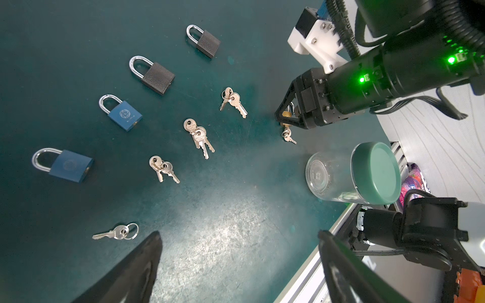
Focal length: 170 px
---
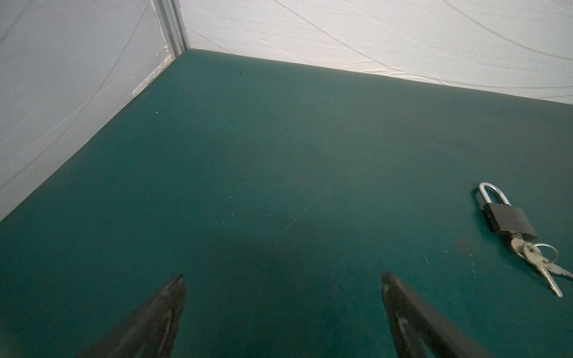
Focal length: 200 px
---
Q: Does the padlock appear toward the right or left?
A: Right
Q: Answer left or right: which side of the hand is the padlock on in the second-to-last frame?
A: Left
